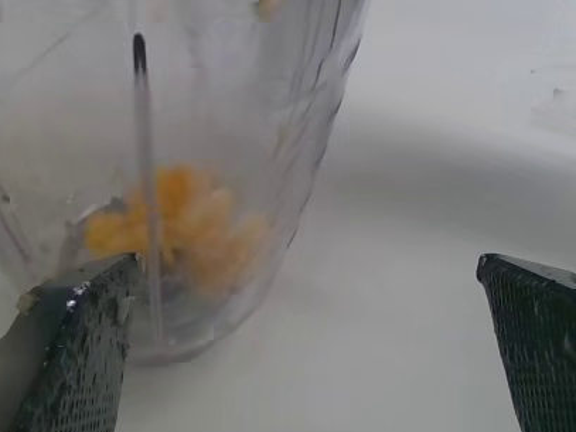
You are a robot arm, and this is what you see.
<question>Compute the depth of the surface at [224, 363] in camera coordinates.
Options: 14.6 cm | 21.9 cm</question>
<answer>21.9 cm</answer>
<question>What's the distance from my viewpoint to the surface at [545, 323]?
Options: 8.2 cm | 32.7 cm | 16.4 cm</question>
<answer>8.2 cm</answer>
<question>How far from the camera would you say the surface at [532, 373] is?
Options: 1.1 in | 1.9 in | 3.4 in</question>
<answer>3.4 in</answer>
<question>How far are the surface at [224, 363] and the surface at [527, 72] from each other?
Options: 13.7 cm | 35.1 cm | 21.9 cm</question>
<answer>35.1 cm</answer>
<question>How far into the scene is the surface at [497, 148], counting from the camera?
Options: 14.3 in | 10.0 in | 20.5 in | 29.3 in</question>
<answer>14.3 in</answer>
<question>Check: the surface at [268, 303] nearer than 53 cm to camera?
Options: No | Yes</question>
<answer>Yes</answer>
